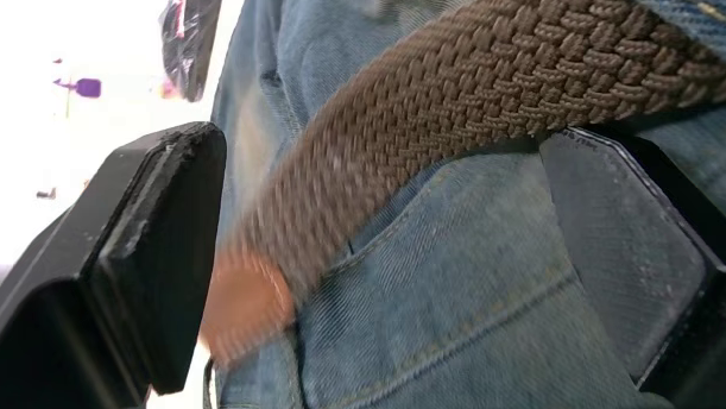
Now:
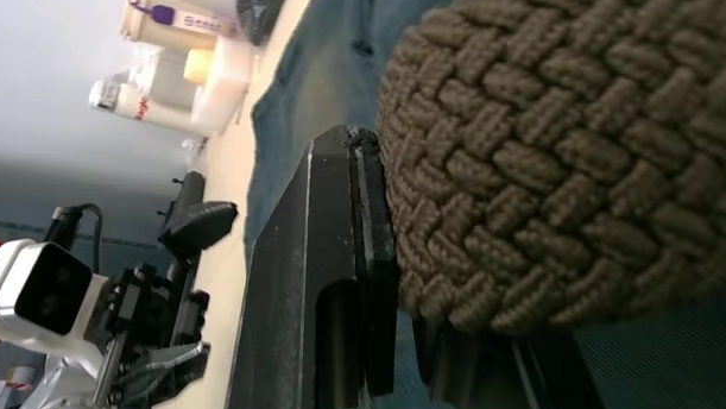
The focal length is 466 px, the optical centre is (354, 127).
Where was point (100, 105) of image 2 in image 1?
[39, 194]
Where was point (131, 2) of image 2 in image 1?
[54, 81]
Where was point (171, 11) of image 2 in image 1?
[97, 83]
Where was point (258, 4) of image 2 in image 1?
[185, 59]
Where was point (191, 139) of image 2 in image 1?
hidden
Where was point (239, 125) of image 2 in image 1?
hidden
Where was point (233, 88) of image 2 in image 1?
hidden
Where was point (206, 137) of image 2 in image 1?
hidden
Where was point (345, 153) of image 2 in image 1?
on the gripper
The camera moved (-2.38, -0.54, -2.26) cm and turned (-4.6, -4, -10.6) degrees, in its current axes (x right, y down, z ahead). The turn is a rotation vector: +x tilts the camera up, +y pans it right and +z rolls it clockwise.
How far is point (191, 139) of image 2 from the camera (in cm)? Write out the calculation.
Match in image 1: hidden, so can't triangulate
Depth ~ 92.8 cm
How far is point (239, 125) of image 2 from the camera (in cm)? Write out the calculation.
Match in image 1: hidden, so can't triangulate
Depth ~ 68.2 cm
